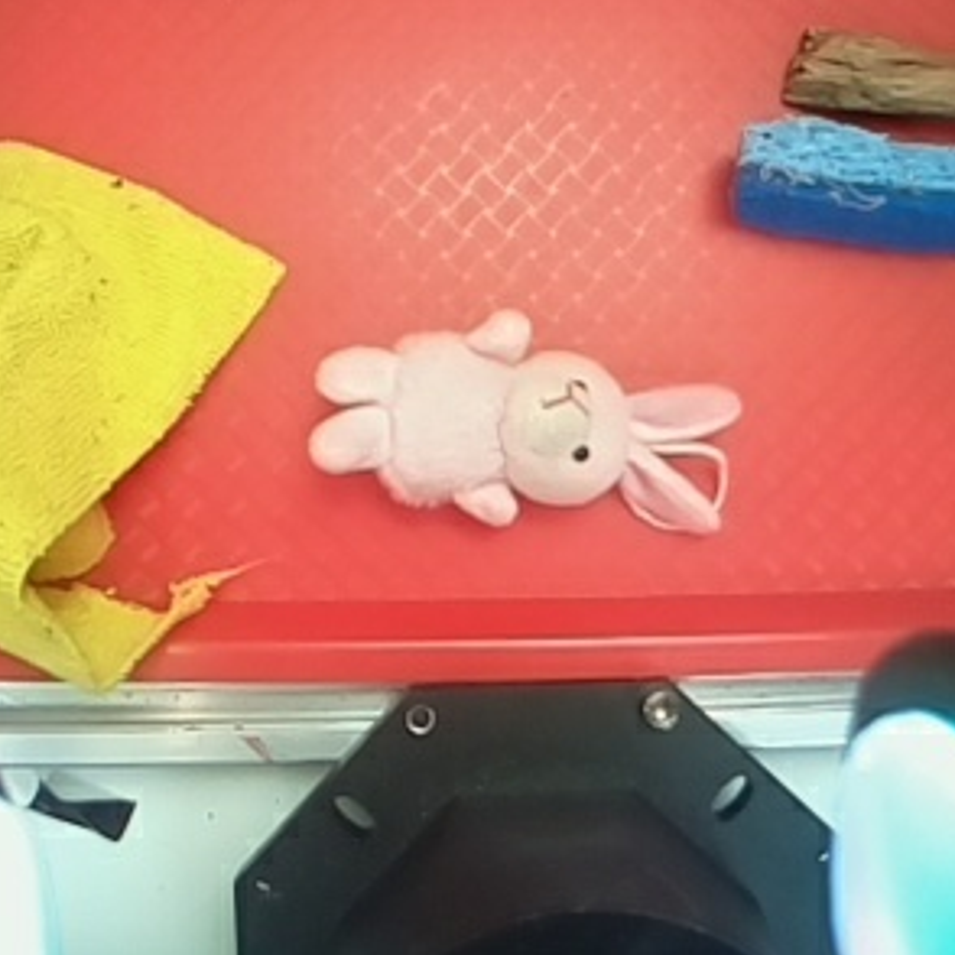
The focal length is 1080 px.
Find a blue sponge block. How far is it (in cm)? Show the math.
Location: (865, 186)
Opposite edges: (862, 245), (876, 135)
Size in the image = √((876 - 862)² + (245 - 135)²) = 111 px
Physical size ≈ 2.9 cm
Distance = focal length · physical size / size in the image = 1080 · 2.9 / 111 = 28.2 cm
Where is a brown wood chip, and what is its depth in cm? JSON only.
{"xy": [898, 73], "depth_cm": 28.7}
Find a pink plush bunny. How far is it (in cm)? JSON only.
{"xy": [514, 423], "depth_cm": 26.6}
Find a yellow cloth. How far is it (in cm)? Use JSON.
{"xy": [4, 349], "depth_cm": 26.3}
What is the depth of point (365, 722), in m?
0.278
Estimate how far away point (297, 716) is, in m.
0.278
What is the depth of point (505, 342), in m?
0.272
